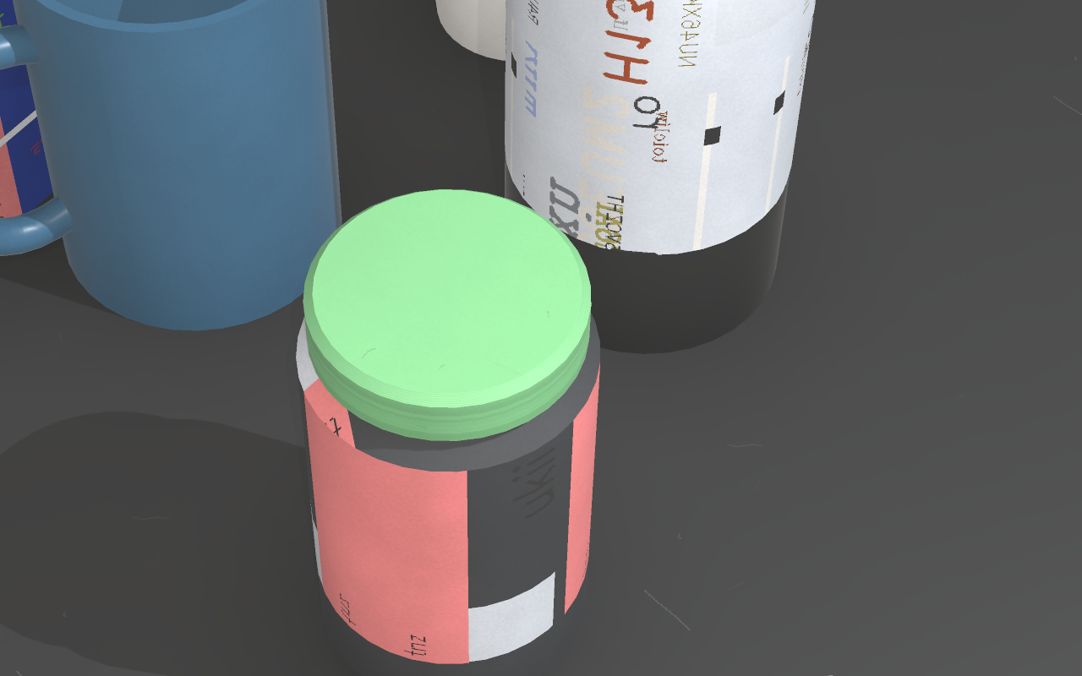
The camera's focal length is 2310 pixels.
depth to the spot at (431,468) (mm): 472
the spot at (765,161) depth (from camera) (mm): 580
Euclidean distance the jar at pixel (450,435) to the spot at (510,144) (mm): 148
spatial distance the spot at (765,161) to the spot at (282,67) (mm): 122
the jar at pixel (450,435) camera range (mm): 467
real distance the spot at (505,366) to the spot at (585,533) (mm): 77
